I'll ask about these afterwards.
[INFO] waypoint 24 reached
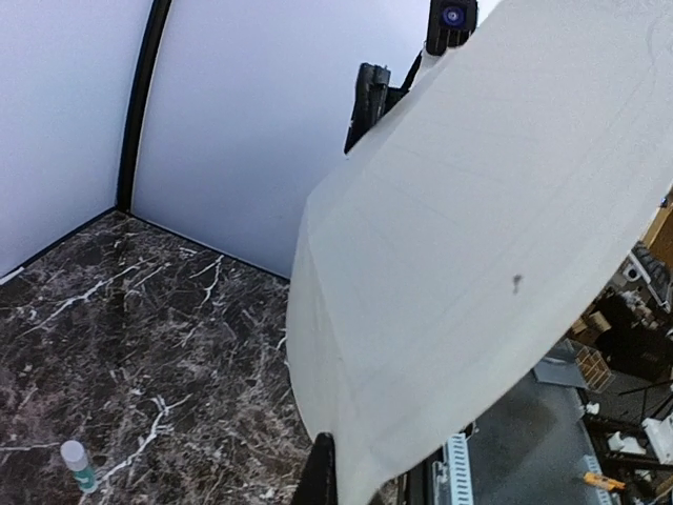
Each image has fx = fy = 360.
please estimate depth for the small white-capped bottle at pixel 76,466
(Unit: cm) 23.9cm
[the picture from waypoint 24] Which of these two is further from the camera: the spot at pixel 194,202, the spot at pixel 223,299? the spot at pixel 194,202
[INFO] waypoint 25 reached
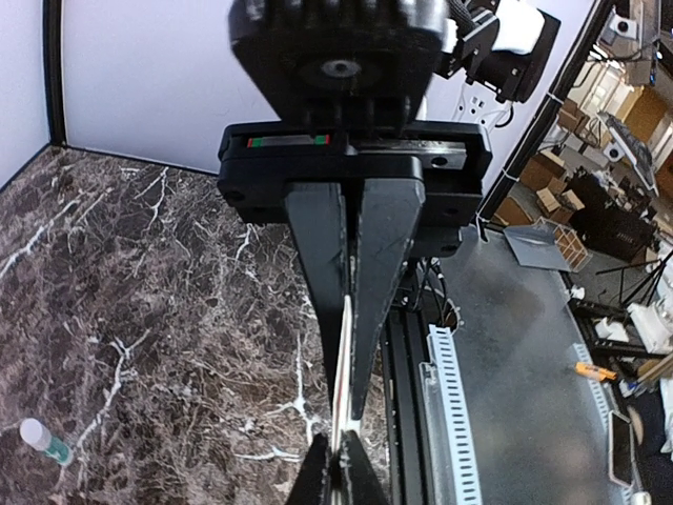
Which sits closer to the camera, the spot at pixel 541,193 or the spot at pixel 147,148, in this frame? the spot at pixel 147,148
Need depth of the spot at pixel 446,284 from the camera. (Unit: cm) 60.5cm
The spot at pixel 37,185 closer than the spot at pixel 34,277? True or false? false
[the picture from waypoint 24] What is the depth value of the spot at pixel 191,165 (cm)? 75.7cm
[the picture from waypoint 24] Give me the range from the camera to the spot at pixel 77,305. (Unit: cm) 48.4cm
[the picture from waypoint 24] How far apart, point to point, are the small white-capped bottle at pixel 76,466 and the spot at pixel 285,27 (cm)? 74.8cm
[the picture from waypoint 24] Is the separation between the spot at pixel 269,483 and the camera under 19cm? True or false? false
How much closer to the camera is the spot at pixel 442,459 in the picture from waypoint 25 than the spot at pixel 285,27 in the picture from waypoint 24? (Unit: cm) 21.1cm
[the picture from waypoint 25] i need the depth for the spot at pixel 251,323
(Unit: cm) 46.5cm
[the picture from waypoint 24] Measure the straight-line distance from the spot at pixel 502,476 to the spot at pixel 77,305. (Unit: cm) 75.0cm
